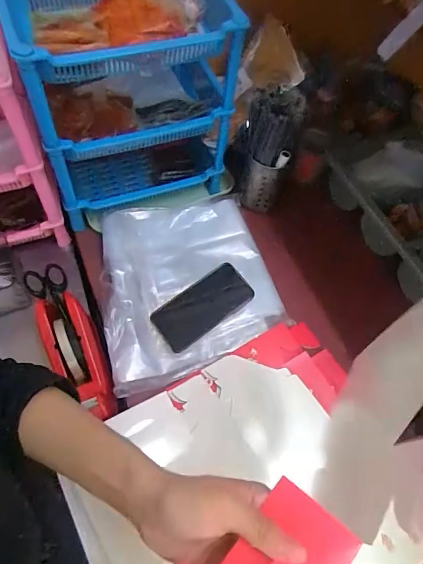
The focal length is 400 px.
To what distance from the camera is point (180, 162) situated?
0.80 metres

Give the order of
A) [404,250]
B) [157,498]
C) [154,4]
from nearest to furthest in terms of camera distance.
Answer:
[157,498] → [154,4] → [404,250]

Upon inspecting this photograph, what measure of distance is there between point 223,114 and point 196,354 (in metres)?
0.39

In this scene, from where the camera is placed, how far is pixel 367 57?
2.158 feet

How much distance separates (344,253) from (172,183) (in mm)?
361

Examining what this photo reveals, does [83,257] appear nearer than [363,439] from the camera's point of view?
No

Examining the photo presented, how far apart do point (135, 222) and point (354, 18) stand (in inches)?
19.15

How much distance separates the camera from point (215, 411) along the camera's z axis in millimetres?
588

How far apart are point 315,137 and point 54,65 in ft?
1.36

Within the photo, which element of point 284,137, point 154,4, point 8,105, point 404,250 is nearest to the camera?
point 8,105

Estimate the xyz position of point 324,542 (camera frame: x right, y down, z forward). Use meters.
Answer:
(0.067, 0.154, 0.238)

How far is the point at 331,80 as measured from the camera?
676mm

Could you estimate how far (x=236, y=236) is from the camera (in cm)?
74.3

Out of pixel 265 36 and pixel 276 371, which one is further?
pixel 265 36

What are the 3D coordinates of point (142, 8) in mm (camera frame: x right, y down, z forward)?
(-97, -388, 551)

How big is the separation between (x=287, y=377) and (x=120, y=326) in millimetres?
278

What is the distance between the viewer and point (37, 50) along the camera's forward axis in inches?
18.03

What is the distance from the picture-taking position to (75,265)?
0.76 m

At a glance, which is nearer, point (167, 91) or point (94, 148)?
point (94, 148)

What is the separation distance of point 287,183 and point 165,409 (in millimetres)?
445

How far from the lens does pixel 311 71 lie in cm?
66.5

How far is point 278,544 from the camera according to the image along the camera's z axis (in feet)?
0.77

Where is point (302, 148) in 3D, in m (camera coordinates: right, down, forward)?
(0.155, -0.228, 0.671)
